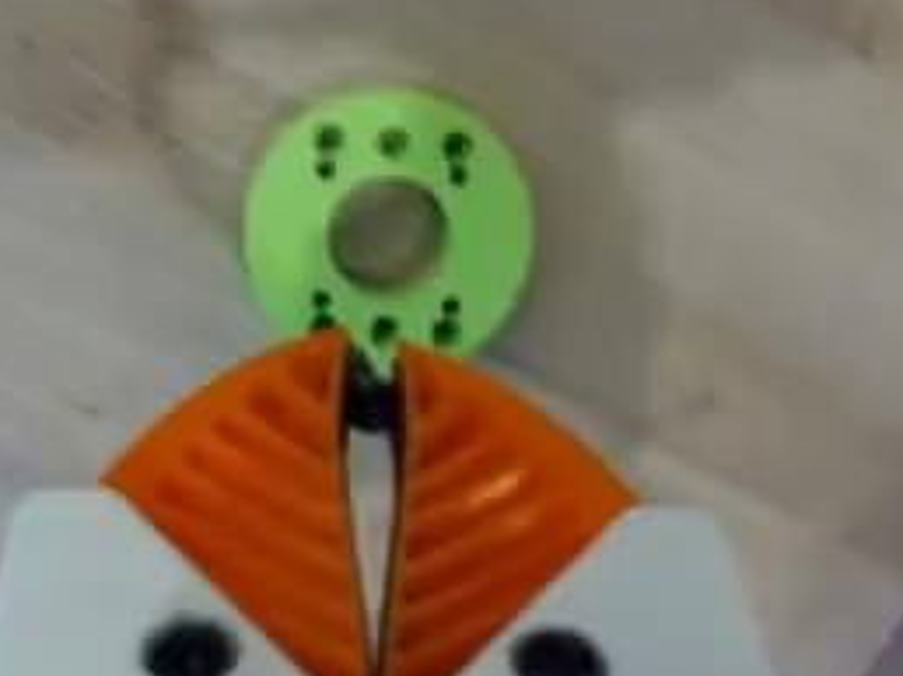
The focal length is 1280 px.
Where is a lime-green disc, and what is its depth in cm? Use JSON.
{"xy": [379, 138], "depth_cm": 37.7}
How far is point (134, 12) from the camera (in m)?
0.384
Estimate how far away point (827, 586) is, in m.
0.438
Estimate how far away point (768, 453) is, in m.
0.426
